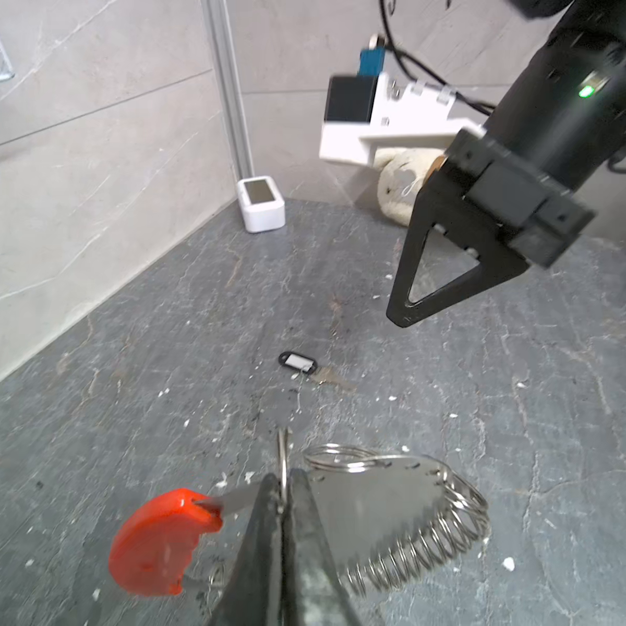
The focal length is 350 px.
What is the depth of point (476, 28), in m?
0.502
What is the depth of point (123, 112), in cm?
55.6
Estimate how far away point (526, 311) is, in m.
0.423
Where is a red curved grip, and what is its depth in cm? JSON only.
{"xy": [158, 536], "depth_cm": 11.1}
